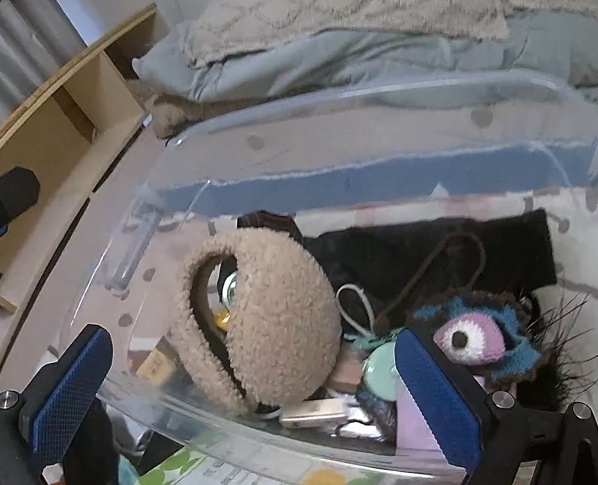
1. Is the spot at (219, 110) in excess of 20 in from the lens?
yes
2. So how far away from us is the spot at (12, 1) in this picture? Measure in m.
0.580 m
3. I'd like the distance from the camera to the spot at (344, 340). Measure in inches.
11.3 in
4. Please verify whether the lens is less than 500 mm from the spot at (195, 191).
yes
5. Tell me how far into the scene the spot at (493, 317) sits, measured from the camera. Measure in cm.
20.6 cm
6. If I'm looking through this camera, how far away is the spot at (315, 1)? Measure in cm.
53.3 cm
